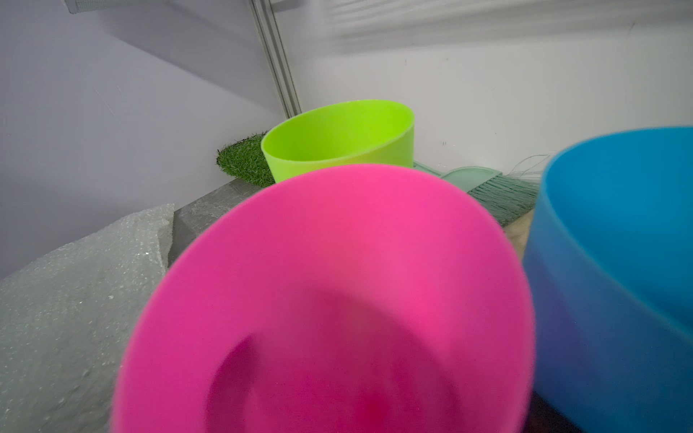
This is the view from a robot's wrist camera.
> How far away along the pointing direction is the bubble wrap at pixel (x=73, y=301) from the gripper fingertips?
15.5 centimetres.
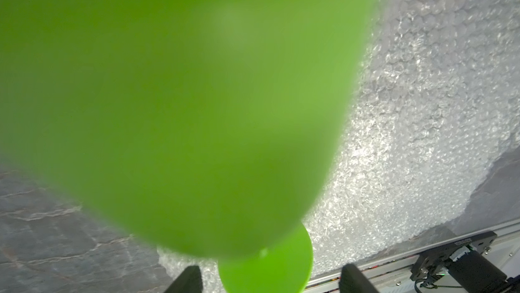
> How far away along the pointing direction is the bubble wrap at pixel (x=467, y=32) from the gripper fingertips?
13.3 centimetres.
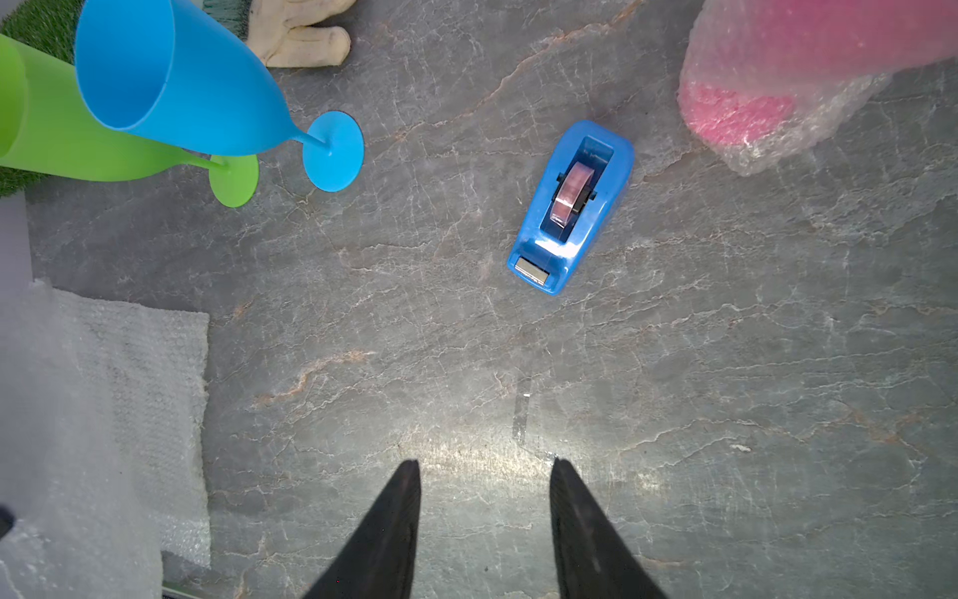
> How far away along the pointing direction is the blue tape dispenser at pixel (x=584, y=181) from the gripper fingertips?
17.5 centimetres.
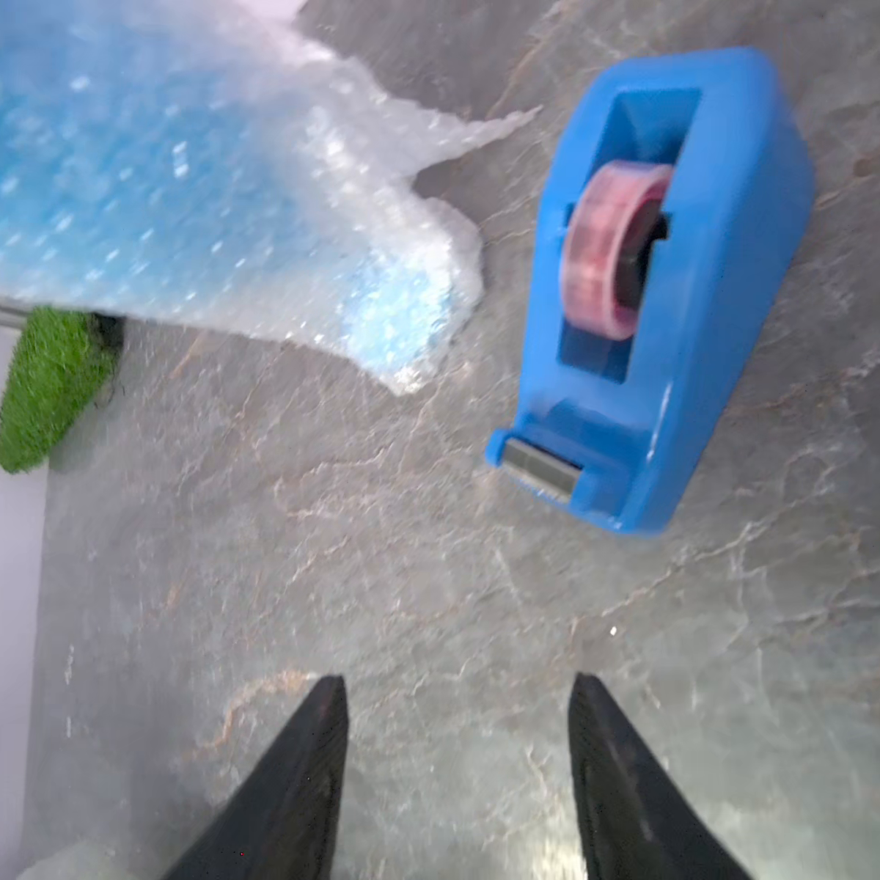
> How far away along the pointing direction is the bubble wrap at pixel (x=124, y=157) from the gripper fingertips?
6.5 centimetres.
